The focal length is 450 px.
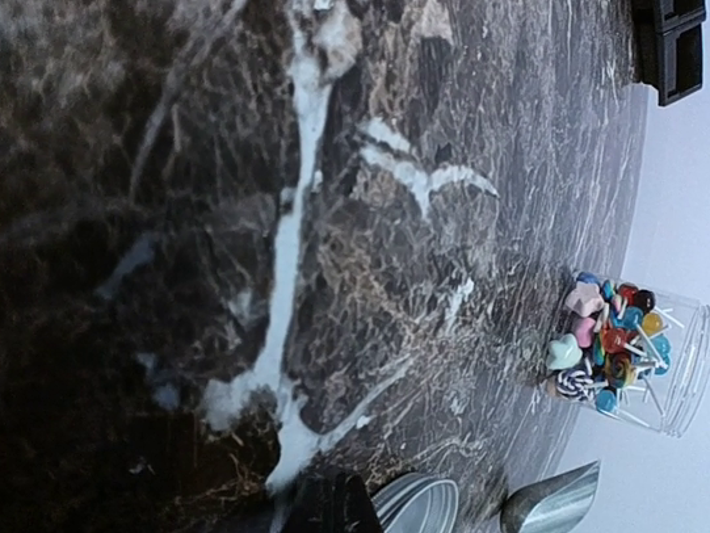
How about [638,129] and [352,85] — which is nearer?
[352,85]

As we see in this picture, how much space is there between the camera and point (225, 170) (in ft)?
0.204

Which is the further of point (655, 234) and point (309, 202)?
point (655, 234)

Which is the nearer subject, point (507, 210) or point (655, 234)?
point (507, 210)

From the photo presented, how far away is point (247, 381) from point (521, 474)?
1.069 feet

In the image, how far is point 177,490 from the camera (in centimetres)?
6.8

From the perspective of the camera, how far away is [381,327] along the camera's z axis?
0.104 metres

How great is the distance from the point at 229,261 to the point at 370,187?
0.035 m

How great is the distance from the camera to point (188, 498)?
7.0 cm

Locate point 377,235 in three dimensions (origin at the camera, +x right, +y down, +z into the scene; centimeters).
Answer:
(0.5, -0.6, 9.4)

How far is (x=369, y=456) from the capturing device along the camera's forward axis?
115 mm

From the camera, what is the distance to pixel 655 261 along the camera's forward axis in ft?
1.783

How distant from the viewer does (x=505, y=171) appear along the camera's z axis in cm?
14.1

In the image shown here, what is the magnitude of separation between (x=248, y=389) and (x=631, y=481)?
0.687 m

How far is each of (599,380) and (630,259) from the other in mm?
425

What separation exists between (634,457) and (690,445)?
88 millimetres

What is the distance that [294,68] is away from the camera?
67 mm

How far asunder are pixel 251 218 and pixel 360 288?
1.30 inches

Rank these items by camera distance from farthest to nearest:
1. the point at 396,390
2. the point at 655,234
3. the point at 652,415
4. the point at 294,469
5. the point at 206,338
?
the point at 655,234
the point at 652,415
the point at 396,390
the point at 294,469
the point at 206,338

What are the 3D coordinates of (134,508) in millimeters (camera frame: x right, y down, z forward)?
(-36, 40, 61)

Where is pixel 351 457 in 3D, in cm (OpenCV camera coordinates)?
(-0.1, 4.9, 10.8)

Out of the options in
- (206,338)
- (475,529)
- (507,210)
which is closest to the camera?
(206,338)

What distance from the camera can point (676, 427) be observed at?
0.651 ft
